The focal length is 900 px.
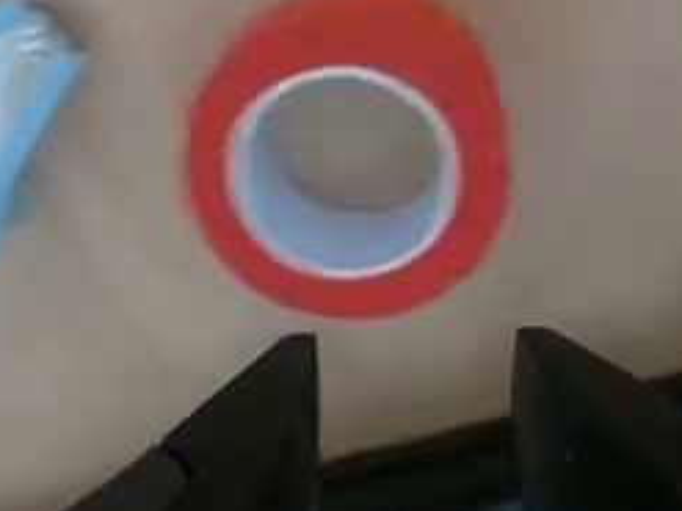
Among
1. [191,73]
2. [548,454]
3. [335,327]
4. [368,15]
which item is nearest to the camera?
[548,454]

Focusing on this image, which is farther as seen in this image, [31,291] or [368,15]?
[31,291]

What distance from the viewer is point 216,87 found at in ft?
0.54

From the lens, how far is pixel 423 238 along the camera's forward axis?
17.0 centimetres

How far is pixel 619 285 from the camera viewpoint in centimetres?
19.6

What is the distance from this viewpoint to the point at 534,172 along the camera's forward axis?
0.19 m

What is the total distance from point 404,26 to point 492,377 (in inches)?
3.55

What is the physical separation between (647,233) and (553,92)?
0.04 metres

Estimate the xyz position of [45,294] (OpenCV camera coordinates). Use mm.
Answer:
(-72, 9, 218)

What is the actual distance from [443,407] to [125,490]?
15.8cm

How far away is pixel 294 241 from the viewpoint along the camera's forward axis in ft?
0.58

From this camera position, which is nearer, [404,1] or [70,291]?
[404,1]

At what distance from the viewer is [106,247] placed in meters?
0.21

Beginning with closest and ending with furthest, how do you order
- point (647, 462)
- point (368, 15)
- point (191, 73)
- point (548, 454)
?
1. point (647, 462)
2. point (548, 454)
3. point (368, 15)
4. point (191, 73)

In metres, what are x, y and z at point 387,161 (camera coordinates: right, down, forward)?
(0.010, -0.020, 0.189)

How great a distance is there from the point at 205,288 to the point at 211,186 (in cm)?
4.6

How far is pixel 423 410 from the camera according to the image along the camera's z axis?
21.9cm

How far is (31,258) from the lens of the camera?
0.700 feet

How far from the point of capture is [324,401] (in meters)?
0.22

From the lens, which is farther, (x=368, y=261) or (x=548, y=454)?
(x=368, y=261)

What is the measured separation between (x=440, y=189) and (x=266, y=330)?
0.07 metres

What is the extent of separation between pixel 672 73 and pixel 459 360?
3.15 inches

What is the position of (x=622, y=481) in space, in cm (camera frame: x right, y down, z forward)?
(2.4, 1.9, 7.6)
